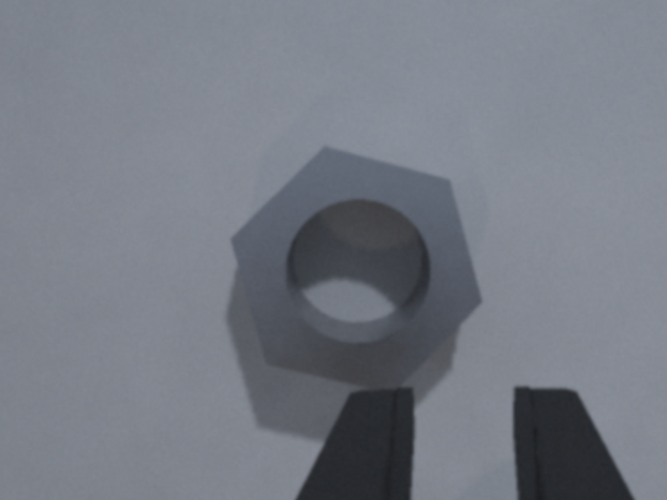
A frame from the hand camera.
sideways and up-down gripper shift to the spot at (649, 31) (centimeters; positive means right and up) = +3.8, +0.9
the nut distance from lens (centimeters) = 15.3
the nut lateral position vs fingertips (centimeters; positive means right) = -2.0
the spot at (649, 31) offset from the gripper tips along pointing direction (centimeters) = 9.6
